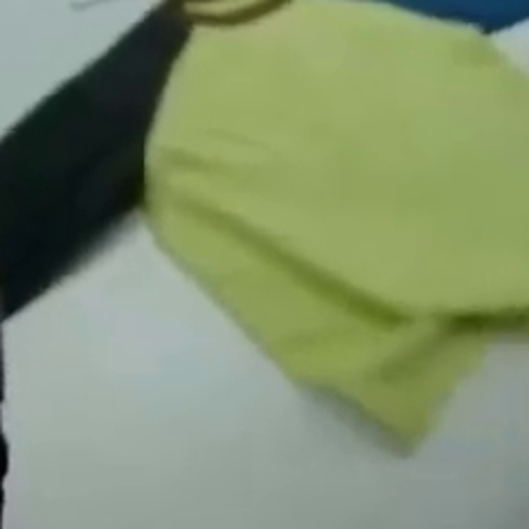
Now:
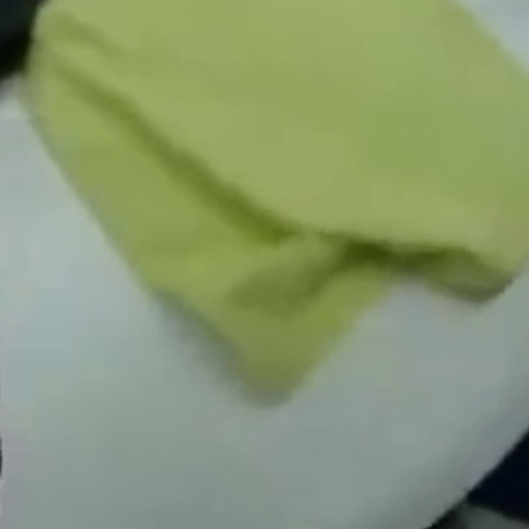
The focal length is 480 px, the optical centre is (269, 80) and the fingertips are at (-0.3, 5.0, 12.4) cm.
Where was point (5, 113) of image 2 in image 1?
[138, 248]
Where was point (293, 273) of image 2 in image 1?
[411, 349]
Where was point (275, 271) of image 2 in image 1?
[397, 350]
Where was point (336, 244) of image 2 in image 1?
[442, 319]
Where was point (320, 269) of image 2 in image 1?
[431, 341]
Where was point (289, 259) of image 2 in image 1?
[406, 339]
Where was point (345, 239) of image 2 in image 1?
[448, 314]
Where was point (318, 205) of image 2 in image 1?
[421, 287]
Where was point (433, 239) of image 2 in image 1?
[521, 300]
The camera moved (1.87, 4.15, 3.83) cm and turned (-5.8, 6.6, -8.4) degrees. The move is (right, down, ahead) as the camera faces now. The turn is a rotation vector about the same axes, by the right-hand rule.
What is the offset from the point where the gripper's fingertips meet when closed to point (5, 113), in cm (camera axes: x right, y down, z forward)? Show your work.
In image 1: (138, 248)
Lens distortion: too large to triangulate
Depth by eye ≈ 23.2 cm
Right of the camera ≈ -14.4 cm
Down from the camera ≈ 1.8 cm
From the fingertips = (right, down, depth) - fingertips = (-14.4, 1.8, 23.2) - (-0.3, 5.0, 12.4) = (-14.1, -3.2, 10.8) cm
Between the fingers? no
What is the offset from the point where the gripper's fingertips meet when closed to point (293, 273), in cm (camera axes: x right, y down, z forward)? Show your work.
In image 1: (411, 349)
Lens distortion: too large to triangulate
Depth by eye ≈ 20.4 cm
Right of the camera ≈ 1.1 cm
Down from the camera ≈ 8.7 cm
From the fingertips = (right, down, depth) - fingertips = (1.1, 8.7, 20.4) - (-0.3, 5.0, 12.4) = (1.4, 3.7, 8.0) cm
Between the fingers? no
